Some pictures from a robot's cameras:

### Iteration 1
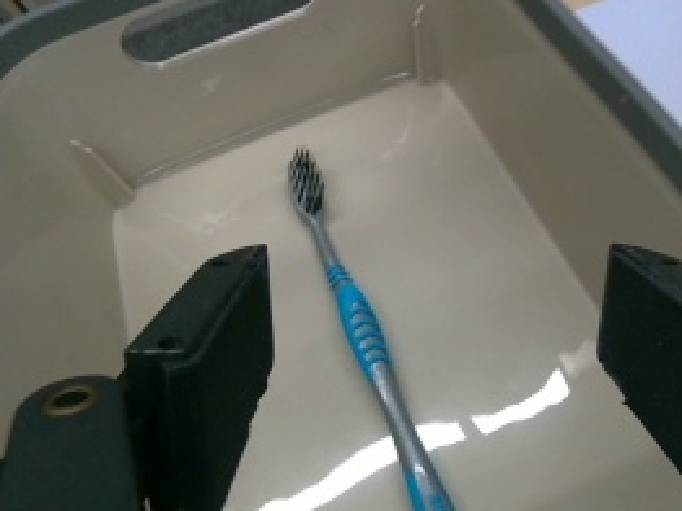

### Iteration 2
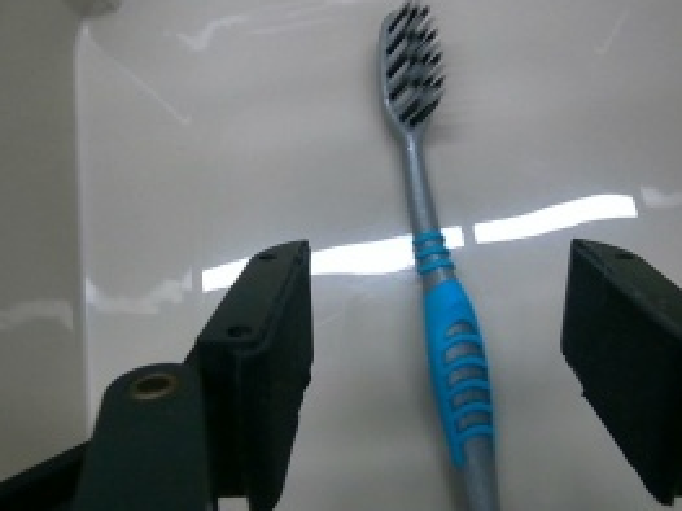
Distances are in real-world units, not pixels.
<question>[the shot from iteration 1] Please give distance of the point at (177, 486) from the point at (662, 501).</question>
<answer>158 mm</answer>
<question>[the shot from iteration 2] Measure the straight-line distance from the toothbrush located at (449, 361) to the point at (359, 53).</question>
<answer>84 mm</answer>
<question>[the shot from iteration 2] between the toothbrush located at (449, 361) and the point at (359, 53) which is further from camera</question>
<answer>the point at (359, 53)</answer>
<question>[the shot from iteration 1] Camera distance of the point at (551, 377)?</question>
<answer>191 mm</answer>
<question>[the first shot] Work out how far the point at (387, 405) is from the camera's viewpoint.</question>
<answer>190 mm</answer>
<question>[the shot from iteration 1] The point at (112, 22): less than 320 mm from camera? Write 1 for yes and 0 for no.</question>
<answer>1</answer>
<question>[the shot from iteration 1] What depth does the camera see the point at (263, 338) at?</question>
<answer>96 mm</answer>
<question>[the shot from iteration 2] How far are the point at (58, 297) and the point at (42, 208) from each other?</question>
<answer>21 mm</answer>
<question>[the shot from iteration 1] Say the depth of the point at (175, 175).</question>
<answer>274 mm</answer>
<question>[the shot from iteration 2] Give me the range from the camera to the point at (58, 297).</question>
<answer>141 mm</answer>
